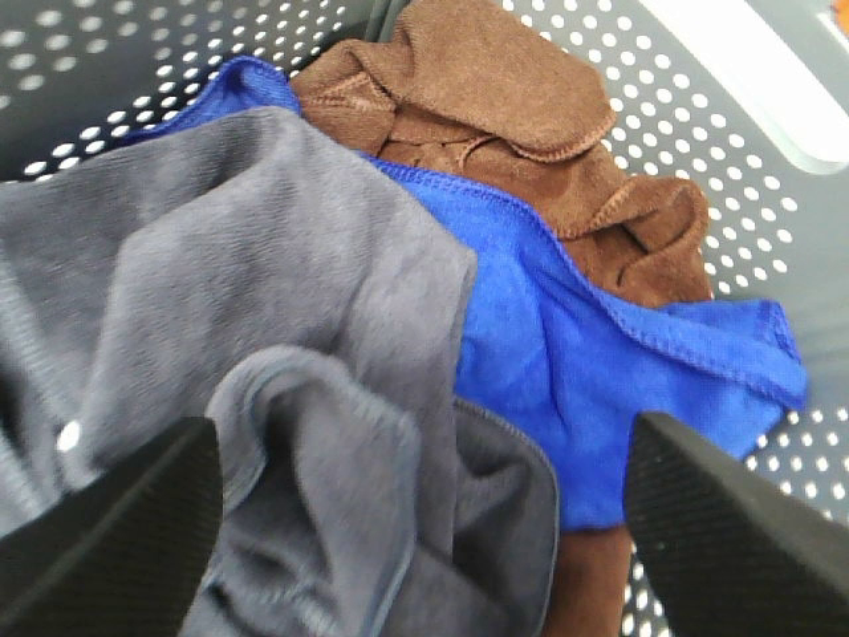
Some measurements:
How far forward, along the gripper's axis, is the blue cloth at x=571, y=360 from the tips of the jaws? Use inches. Something like 5.6 inches.
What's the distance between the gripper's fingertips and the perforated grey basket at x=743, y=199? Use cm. 20.7 centimetres away.
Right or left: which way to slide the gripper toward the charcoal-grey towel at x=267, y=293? Left, I think.
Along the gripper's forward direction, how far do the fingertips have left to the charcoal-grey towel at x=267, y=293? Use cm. Around 9.7 centimetres to go.
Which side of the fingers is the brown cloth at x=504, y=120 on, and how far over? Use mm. 37 millimetres right, more or less.
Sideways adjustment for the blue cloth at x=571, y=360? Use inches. Just about 2.5 inches right.
